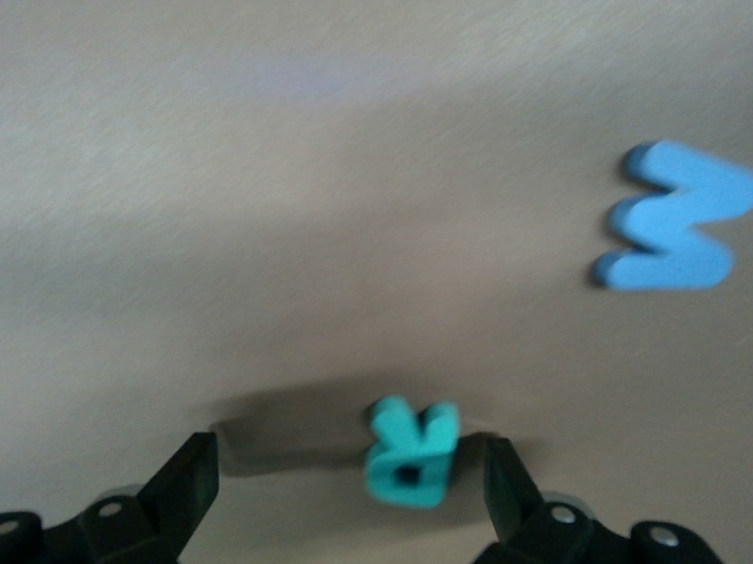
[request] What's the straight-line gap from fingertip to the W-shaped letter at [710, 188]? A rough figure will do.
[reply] ~14cm
